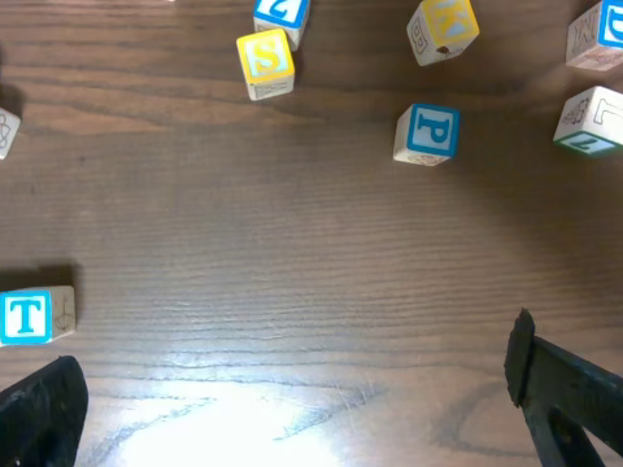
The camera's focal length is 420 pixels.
(1) Jaw opening for the yellow-topped cube near x=269, y=69? Round it.
Solution: About 3 cm.
(2) How far does the camera sit from the green-faced cube near x=600, y=112? Round it.
Solution: About 26 cm.
